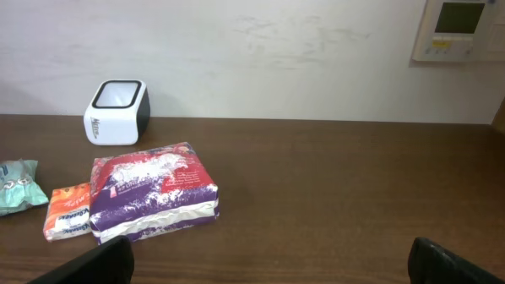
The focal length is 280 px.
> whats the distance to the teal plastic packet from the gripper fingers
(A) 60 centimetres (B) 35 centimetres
B
